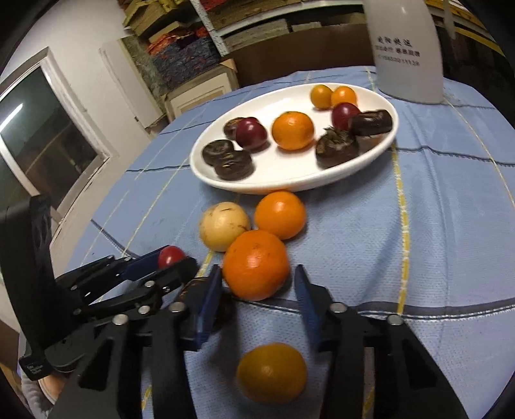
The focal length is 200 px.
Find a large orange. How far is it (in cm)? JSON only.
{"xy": [256, 264], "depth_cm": 10.9}
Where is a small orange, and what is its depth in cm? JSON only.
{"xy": [272, 372], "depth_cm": 6.8}
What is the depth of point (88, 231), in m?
0.35
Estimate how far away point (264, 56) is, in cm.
83.8
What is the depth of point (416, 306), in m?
0.09
